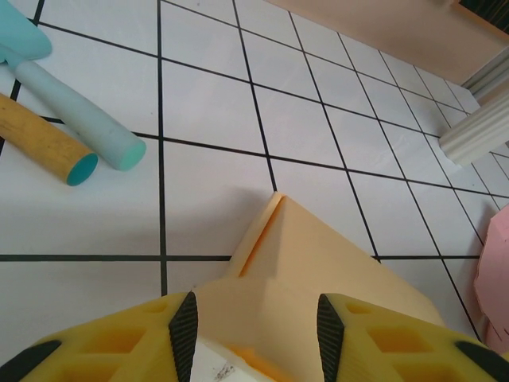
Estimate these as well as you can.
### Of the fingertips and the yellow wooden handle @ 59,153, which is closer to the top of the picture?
the yellow wooden handle @ 59,153

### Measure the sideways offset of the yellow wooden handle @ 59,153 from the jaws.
left 11.7 cm

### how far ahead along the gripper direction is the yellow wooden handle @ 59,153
10.7 cm

